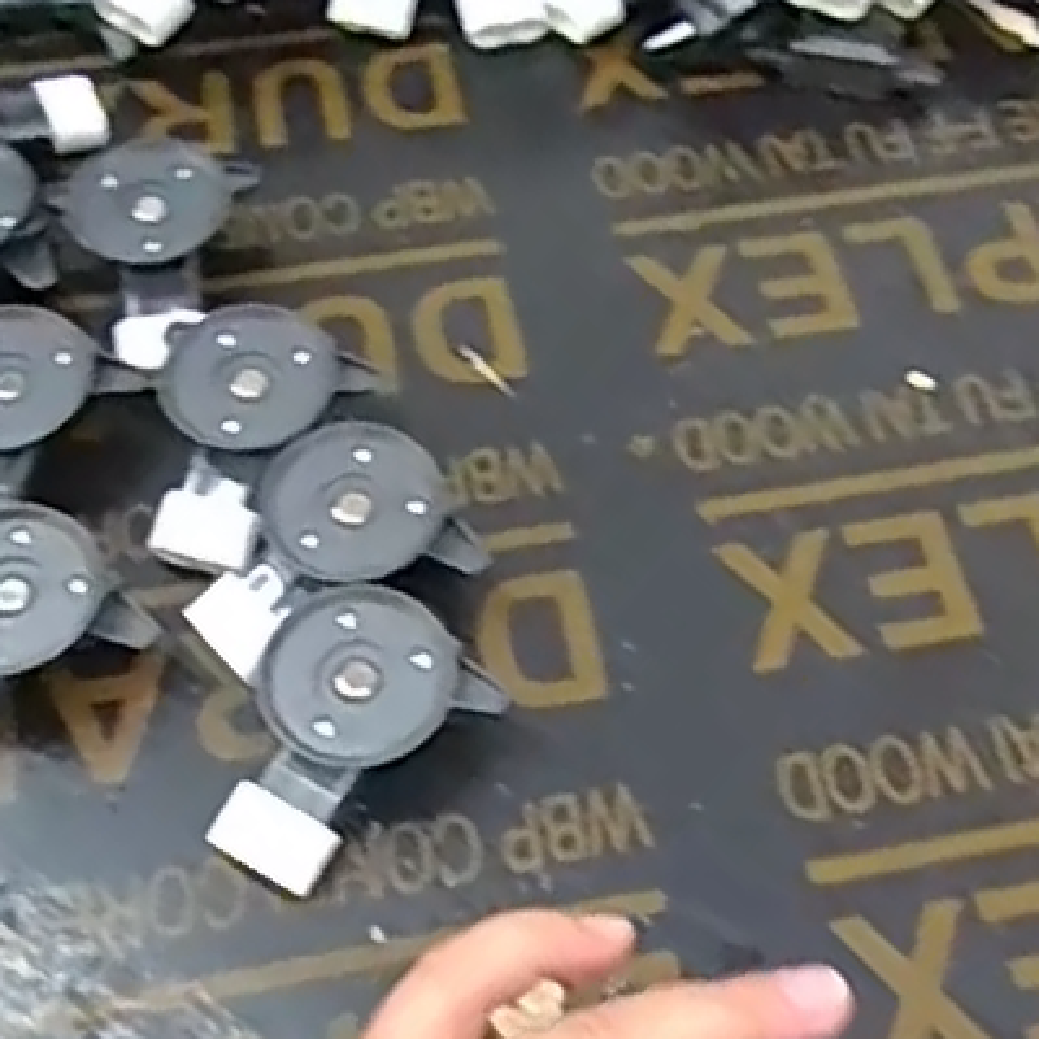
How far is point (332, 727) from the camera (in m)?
0.332
